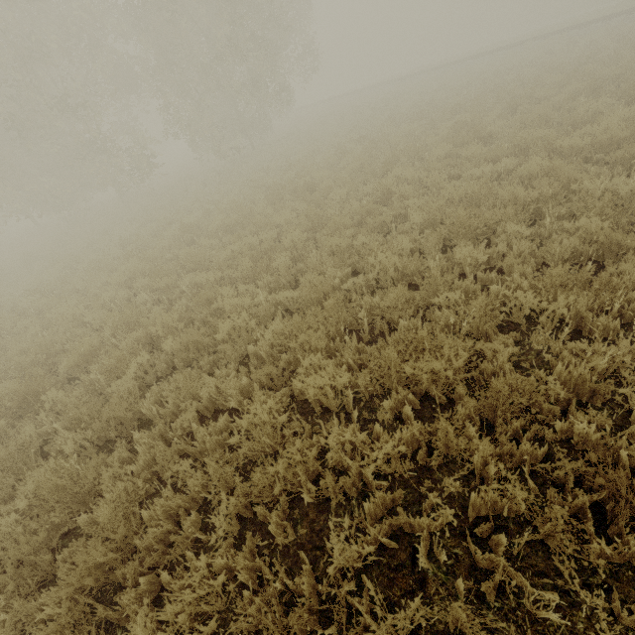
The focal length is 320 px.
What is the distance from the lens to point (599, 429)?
9.75ft

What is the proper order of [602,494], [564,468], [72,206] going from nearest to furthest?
[602,494], [564,468], [72,206]

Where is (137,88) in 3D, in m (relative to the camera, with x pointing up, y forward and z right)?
(14.25, 19.78, -11.22)

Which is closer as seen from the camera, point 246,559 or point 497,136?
point 246,559

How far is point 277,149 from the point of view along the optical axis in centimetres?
2003

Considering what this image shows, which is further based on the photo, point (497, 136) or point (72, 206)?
point (72, 206)

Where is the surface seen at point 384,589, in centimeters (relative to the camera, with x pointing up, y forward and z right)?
(-219, 255, 54)

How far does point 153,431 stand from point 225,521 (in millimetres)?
1754

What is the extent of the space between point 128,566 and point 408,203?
8030 mm

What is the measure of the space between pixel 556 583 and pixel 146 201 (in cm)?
2289

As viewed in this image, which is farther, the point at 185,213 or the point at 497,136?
the point at 185,213

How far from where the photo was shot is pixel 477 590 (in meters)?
2.39

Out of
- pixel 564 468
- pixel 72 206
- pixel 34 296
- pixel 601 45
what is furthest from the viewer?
pixel 72 206

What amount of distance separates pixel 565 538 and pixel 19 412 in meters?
8.32

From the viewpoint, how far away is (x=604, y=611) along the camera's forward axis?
2139mm

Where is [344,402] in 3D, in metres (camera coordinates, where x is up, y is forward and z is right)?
(-1.04, 3.91, 0.34)

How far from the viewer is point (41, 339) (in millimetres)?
7062

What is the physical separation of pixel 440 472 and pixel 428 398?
2.91 feet

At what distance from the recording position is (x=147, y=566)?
3008 millimetres

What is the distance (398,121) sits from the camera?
18.0 meters

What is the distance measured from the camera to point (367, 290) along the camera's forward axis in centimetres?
591

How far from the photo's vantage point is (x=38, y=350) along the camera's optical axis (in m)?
6.79

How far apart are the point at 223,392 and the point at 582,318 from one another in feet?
15.4
